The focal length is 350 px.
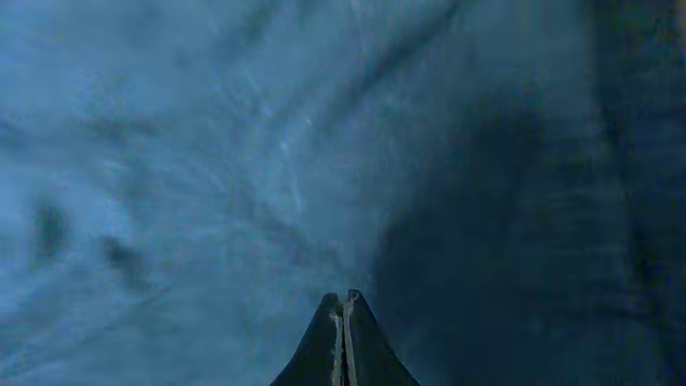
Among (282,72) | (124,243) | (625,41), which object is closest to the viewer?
(625,41)

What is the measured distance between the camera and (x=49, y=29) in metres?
0.180

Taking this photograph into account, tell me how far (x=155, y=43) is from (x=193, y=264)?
0.335 ft

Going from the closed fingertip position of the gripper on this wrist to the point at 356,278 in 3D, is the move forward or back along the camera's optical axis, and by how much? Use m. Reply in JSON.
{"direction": "forward", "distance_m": 0.033}

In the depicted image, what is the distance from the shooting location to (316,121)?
0.440 ft

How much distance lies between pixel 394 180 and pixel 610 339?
82mm

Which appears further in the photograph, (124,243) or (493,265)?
(124,243)

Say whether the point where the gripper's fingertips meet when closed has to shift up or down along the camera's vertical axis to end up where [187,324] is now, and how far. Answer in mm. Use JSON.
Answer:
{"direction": "down", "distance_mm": 22}

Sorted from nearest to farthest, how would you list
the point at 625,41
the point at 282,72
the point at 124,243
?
the point at 625,41, the point at 282,72, the point at 124,243

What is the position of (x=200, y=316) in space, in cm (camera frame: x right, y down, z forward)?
(-5.9, 5.3, 14.6)

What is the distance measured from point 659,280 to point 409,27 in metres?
0.112

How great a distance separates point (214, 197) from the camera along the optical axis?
0.146 meters

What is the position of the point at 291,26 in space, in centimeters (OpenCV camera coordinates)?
(-2.0, -6.6, 13.9)

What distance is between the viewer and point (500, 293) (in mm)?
114

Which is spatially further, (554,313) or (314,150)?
(314,150)

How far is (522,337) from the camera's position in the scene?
111 millimetres

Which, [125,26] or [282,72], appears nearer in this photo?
[282,72]

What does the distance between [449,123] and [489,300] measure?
61 mm

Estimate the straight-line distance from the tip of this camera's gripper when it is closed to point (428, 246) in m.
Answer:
0.043

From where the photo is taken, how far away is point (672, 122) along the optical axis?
0.101 meters

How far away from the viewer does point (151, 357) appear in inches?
5.98

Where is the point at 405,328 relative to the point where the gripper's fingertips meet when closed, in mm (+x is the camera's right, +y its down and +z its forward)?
(23, 13, 27)

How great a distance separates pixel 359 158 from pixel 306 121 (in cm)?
2.6

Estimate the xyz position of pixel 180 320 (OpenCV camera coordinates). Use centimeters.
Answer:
(-6.9, 5.5, 14.9)

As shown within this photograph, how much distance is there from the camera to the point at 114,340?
159 millimetres

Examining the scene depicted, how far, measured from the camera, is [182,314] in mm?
149

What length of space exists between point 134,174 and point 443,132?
0.137 m
